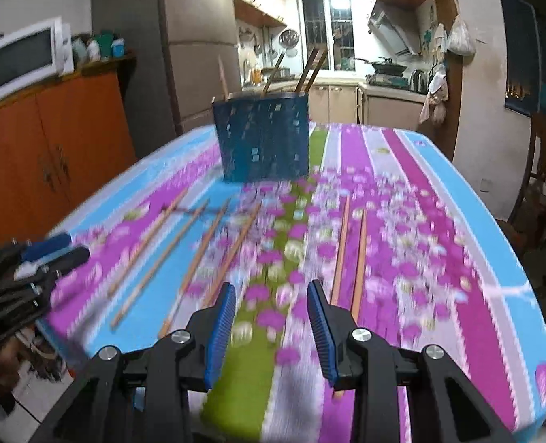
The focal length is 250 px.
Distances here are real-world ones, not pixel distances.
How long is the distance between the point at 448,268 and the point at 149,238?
1.208 ft

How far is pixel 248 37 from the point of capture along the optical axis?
8.183 ft

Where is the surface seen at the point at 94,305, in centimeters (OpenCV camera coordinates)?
(-19.6, 9.1, 21.0)

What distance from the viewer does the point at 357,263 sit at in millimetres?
239

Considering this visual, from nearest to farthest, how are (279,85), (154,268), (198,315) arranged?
1. (198,315)
2. (154,268)
3. (279,85)

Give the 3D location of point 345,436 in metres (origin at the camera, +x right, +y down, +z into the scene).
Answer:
(0.047, 0.137, 0.109)

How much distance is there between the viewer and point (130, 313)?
20.3cm

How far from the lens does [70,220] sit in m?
0.380

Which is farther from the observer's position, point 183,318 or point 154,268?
point 154,268

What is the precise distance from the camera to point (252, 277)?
9.35 inches

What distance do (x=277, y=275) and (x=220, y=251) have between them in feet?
0.242

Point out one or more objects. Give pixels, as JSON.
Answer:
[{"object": "white microwave", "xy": [23, 62]}]

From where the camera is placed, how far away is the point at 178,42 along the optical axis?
2.565ft

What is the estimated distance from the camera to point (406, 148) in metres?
0.526

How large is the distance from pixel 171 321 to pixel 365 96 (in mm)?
1809

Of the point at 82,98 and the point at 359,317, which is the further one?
the point at 82,98

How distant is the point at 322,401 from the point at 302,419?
0.019m

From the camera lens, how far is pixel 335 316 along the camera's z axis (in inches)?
3.50
